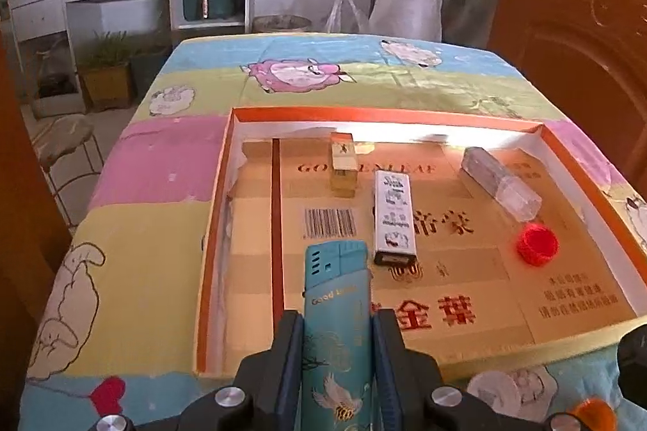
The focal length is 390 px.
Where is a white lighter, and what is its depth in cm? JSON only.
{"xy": [393, 218], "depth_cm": 24.9}
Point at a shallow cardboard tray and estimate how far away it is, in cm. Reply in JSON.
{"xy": [216, 247], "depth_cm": 22.0}
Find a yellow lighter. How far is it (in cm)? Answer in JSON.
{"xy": [345, 164], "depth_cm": 27.8}
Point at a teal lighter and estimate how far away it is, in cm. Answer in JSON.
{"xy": [338, 362], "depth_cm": 11.3}
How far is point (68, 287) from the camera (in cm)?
19.8
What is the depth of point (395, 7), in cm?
133.8
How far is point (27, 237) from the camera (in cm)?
18.1
